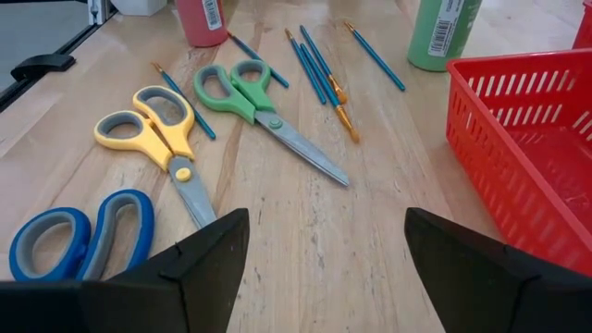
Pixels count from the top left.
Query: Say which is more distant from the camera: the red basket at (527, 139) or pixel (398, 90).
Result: pixel (398, 90)
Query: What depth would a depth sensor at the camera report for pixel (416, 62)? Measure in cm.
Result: roughly 29.7 centimeters
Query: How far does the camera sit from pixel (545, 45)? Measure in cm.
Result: roughly 32.2 centimeters
